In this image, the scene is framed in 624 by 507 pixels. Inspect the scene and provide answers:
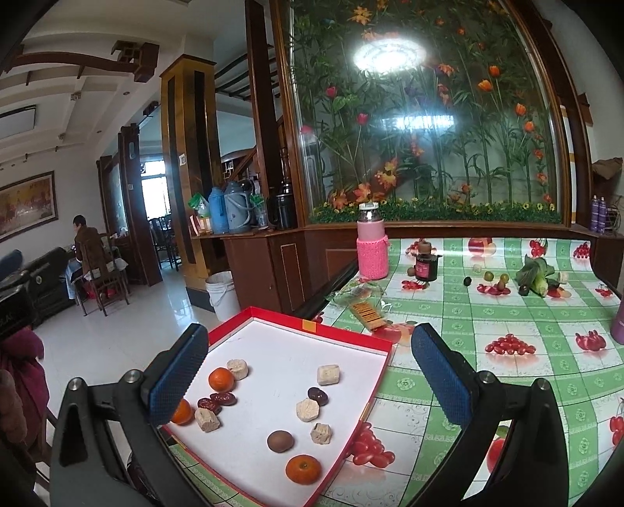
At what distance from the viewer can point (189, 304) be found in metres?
2.311

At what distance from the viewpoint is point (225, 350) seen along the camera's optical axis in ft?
1.134

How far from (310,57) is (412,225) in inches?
51.59

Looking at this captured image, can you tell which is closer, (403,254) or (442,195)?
(403,254)

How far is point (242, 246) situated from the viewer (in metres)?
1.628

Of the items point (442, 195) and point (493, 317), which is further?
point (442, 195)

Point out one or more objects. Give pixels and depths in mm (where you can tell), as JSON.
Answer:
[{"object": "seated person", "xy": [88, 245]}, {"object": "cracker packet", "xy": [366, 312], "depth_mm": 421}, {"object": "white bucket", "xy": [222, 294], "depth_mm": 1855}, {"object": "dark jar", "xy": [427, 265], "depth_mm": 516}, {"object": "green checked cloth", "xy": [507, 312], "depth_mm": 331}, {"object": "pink-sleeved bottle", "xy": [372, 249], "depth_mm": 556}]

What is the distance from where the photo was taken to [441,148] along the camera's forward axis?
44.17 inches

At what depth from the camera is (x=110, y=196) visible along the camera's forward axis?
3.302m

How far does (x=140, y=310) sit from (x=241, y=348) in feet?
8.773

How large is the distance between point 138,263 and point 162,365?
12.864 ft

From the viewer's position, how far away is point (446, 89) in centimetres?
95.3

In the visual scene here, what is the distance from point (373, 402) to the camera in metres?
0.240

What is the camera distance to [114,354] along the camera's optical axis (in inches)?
55.68

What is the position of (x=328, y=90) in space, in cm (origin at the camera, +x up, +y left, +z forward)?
(106.3, -12.4, 126.0)

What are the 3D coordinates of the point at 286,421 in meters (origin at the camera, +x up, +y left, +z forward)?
(-0.181, 0.025, 0.219)

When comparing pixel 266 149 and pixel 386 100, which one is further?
pixel 266 149

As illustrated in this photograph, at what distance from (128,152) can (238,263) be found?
280.6 centimetres
